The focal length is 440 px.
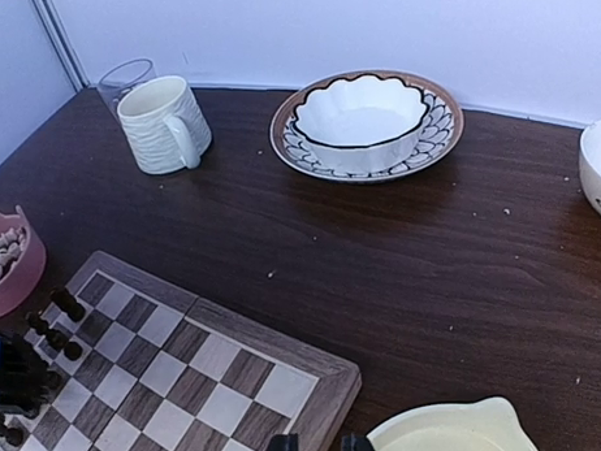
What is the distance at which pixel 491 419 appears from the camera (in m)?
0.226

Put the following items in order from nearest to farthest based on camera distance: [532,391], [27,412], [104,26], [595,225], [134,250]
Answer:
[27,412]
[532,391]
[595,225]
[134,250]
[104,26]

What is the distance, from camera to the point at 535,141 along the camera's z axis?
0.441 meters

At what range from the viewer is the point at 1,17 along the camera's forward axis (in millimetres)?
625

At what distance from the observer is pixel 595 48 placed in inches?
15.54

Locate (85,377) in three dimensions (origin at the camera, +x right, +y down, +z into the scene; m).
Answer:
(-0.173, 0.122, 0.312)

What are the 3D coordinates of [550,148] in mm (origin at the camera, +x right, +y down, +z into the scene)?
(276, -84, 428)

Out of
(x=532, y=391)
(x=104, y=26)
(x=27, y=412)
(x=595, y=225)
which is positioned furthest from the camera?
(x=104, y=26)

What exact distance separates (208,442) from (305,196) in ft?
0.843

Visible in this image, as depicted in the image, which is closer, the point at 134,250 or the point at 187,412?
the point at 187,412

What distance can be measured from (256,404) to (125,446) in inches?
3.99

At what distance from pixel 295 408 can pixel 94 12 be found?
73.9cm

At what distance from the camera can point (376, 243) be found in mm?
385

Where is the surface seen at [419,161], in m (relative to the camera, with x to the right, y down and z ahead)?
(0.114, -0.061, 0.412)

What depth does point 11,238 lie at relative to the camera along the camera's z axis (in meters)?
0.449

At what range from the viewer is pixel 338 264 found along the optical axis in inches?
14.86

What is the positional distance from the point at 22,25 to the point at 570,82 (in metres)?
0.911

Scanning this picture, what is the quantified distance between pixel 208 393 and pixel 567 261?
12.15 inches

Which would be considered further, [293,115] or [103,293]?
[293,115]

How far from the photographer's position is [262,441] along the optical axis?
0.260 meters

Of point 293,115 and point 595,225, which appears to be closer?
point 595,225

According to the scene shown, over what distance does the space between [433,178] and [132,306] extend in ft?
1.018

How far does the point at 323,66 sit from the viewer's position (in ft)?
1.909
